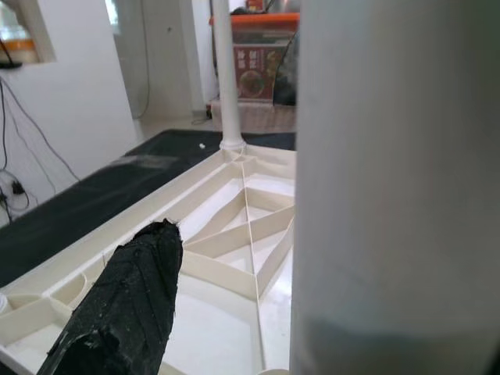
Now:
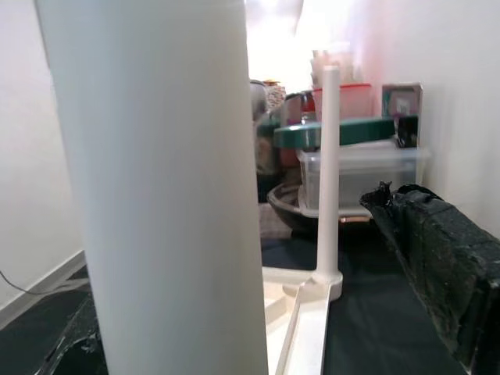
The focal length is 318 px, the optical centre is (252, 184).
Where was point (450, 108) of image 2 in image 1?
out of view
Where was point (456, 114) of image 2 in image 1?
out of view
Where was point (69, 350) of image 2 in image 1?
on the gripper
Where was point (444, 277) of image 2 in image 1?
on the gripper
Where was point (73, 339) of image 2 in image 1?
on the gripper
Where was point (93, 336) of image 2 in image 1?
on the gripper
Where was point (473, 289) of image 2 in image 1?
on the gripper
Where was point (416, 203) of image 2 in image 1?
on the gripper
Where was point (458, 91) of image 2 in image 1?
out of view
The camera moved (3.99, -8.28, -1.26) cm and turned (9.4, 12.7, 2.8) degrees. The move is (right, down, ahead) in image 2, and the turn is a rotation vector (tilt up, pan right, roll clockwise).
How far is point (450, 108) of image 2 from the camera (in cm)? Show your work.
Match in image 1: out of view, so can't triangulate
Depth ≈ 50.9 cm
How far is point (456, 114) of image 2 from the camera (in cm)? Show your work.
Match in image 1: out of view, so can't triangulate
Depth ≈ 49.3 cm
